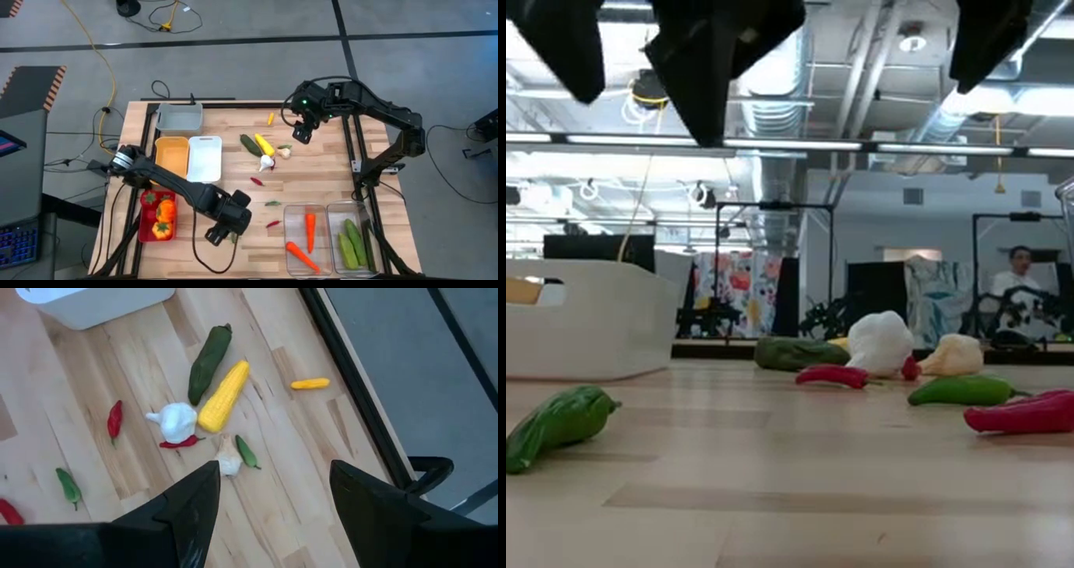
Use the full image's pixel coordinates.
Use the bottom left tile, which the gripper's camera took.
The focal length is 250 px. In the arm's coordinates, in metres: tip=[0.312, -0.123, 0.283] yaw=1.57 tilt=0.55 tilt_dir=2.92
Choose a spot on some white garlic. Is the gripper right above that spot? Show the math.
White garlic: at (178, 422)
Where the gripper would land: (236, 474)
Gap right in the image ≈ -0.080 m
Gap up in the image ≈ 0.069 m
Image right, in the arm's axes = (cos(yaw), sin(yaw)) = (cos(1.57), sin(1.57)) = (0.001, 1.000)
Image up, in the arm's axes = (-sin(yaw), cos(yaw)) = (-1.000, 0.001)
Move = gap right × image right + gap up × image up = -0.080 × (0.001, 1.000) + 0.069 × (-1.000, 0.001) = (-0.069, -0.080) m
New position = tip + move = (0.312, -0.123) + (-0.069, -0.080) = (0.243, -0.203) m
Distance to move = √((-0.069)² + (-0.080)²) = 0.106 m
Lined up (within 0.02 m)? 0.106 ≥ 0.02, so no
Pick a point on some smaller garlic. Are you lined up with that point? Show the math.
Smaller garlic: at (228, 463)
Where the gripper would land: (236, 474)
Gap right in the image ≈ -0.012 m
Gap up in the image ≈ 0.016 m
Image right, in the arm's axes = (cos(yaw), sin(yaw)) = (cos(1.57), sin(1.57)) = (0.001, 1.000)
Image up, in the arm's axes = (-sin(yaw), cos(yaw)) = (-1.000, 0.001)
Move = gap right × image right + gap up × image up = -0.012 × (0.001, 1.000) + 0.016 × (-1.000, 0.001) = (-0.016, -0.012) m
New position = tip + move = (0.312, -0.123) + (-0.016, -0.012) = (0.296, -0.135) m
Distance to move = √((-0.016)² + (-0.012)²) = 0.02000 m
Lined up (within 0.02 m)? 0.02000 ≥ 0.02, so no
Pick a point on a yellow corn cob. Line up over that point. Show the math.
Yellow corn cob: at (223, 397)
Where the gripper would land: (236, 474)
Gap right in the image ≈ -0.021 m
Gap up in the image ≈ 0.111 m
Image right, in the arm's axes = (cos(yaw), sin(yaw)) = (cos(1.57), sin(1.57)) = (0.001, 1.000)
Image up, in the arm's axes = (-sin(yaw), cos(yaw)) = (-1.000, 0.001)
Move = gap right × image right + gap up × image up = -0.021 × (0.001, 1.000) + 0.111 × (-1.000, 0.001) = (-0.111, -0.021) m
New position = tip + move = (0.312, -0.123) + (-0.111, -0.021) = (0.201, -0.144) m
Distance to move = √((-0.111)² + (-0.021)²) = 0.113 m
Lined up already (within 0.02 m)? 0.113 ≥ 0.02, so no
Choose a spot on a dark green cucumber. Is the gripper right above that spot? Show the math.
Dark green cucumber: at (208, 362)
Where the gripper would land: (236, 474)
Gap right in the image ≈ -0.045 m
Gap up in the image ≈ 0.165 m
Image right, in the arm's axes = (cos(yaw), sin(yaw)) = (cos(1.57), sin(1.57)) = (0.001, 1.000)
Image up, in the arm's axes = (-sin(yaw), cos(yaw)) = (-1.000, 0.001)
Move = gap right × image right + gap up × image up = -0.045 × (0.001, 1.000) + 0.165 × (-1.000, 0.001) = (-0.165, -0.045) m
New position = tip + move = (0.312, -0.123) + (-0.165, -0.045) = (0.147, -0.168) m
Distance to move = √((-0.165)² + (-0.045)²) = 0.171 m
Lined up (within 0.02 m)? 0.171 ≥ 0.02, so no
